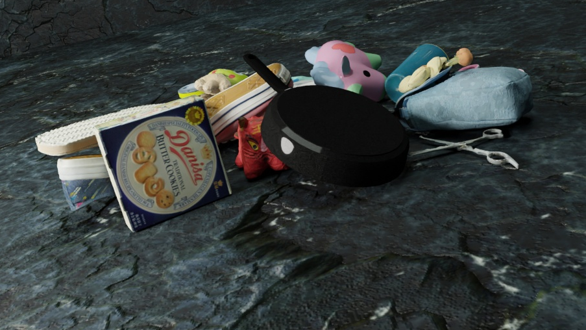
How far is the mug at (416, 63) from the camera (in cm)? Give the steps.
Edge pixels: (391, 101), (443, 50)
Real span ≈ 13.1 cm
Apparent span = √((443 − 391)² + (101 − 50)²) = 73 px
Focal length ≈ 600 px
Depth = focal length × real span / apparent span = 600 × 13.1 / 73 = 107.7 cm
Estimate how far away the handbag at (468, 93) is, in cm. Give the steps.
Edge pixels: (385, 88), (531, 82)
Real span ≈ 21.5 cm
Apparent span = √((531 − 385)² + (88 − 82)²) = 146 px
Depth = focal length × real span / apparent span = 600 × 21.5 / 146 = 88.4 cm
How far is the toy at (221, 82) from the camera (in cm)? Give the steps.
Edge pixels: (203, 94), (242, 73)
Real span ≈ 8.5 cm
Apparent span = √((242 − 203)² + (94 − 73)²) = 44 px
Depth = focal length × real span / apparent span = 600 × 8.5 / 44 = 115.9 cm
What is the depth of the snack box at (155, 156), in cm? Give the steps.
Edge pixels: (110, 181), (218, 147)
Real span ≈ 15.2 cm
Apparent span = √((218 − 110)² + (181 − 147)²) = 113 px
Depth = focal length × real span / apparent span = 600 × 15.2 / 113 = 80.7 cm
